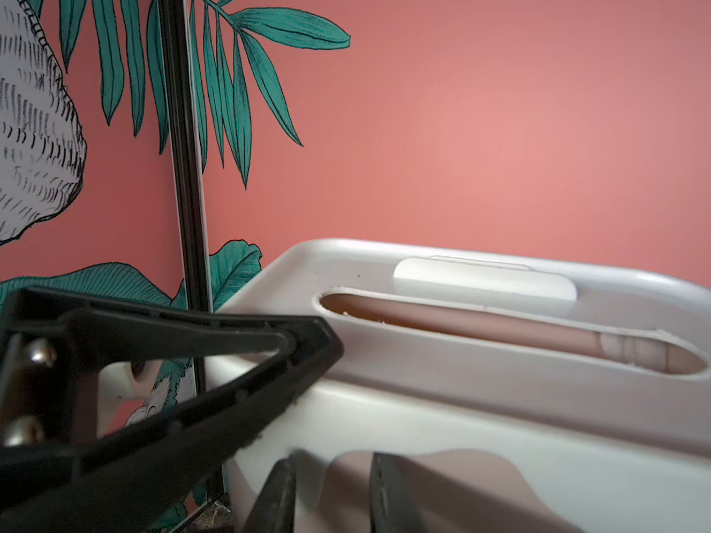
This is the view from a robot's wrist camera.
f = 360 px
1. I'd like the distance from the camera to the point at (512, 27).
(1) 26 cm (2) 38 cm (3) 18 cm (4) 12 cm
2
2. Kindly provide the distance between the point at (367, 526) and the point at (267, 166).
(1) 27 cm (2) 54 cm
2
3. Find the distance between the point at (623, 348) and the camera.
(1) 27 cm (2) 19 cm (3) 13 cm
3
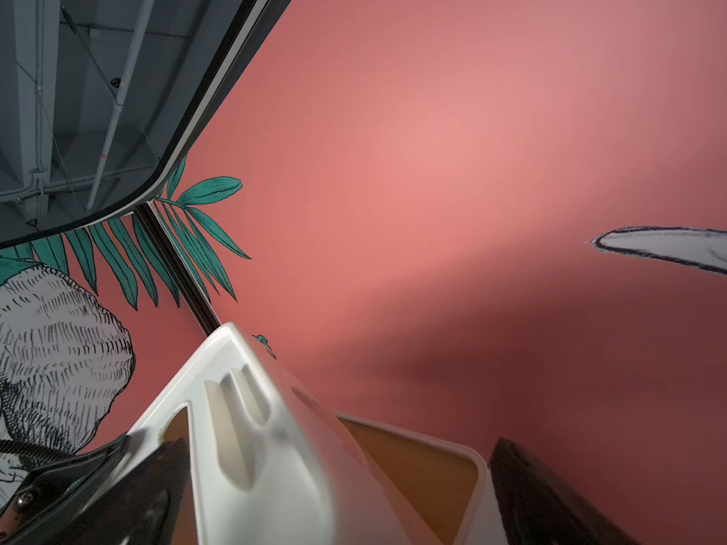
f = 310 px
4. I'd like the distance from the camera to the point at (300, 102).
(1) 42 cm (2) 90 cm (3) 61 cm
1
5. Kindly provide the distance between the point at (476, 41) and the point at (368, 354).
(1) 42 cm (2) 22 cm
1
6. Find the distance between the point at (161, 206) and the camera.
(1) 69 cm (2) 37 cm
1
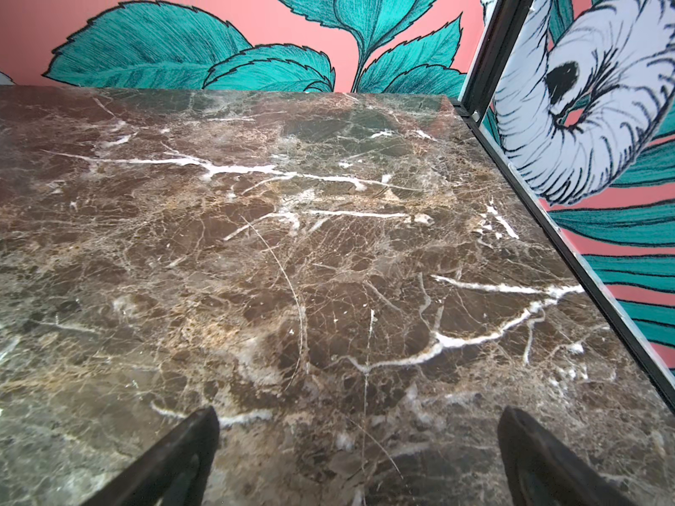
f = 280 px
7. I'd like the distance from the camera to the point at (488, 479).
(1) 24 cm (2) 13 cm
2
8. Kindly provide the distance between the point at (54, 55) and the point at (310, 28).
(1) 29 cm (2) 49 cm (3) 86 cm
1
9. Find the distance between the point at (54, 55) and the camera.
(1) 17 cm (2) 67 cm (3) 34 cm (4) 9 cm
3
